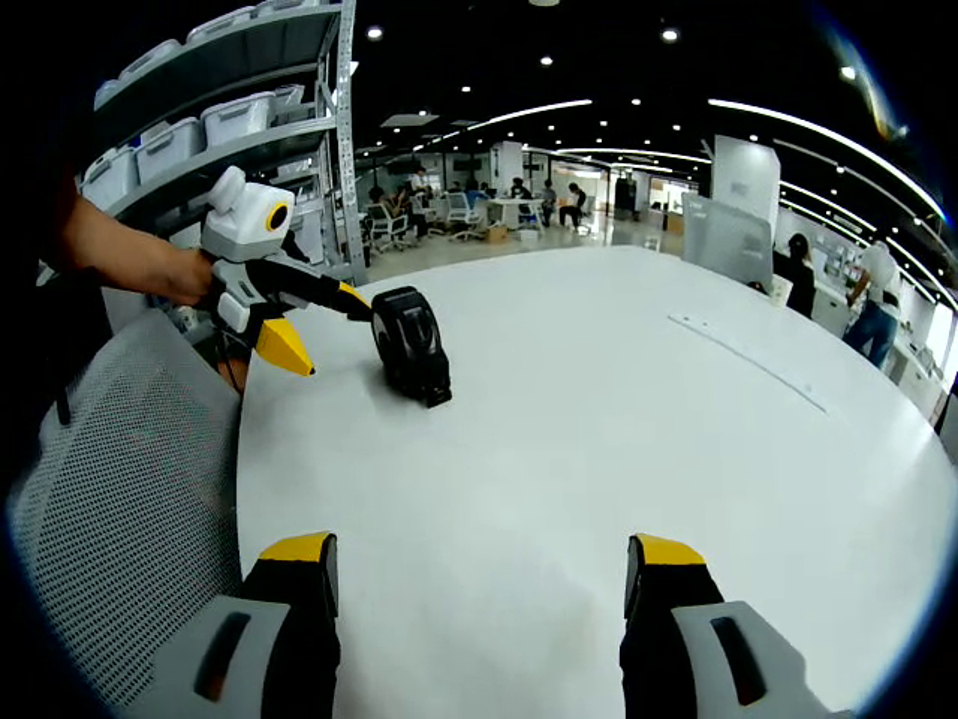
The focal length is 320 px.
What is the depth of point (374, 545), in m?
0.160
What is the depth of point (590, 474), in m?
0.202
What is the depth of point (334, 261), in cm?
100.2
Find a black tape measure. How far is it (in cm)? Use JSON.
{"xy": [407, 337], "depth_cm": 25.7}
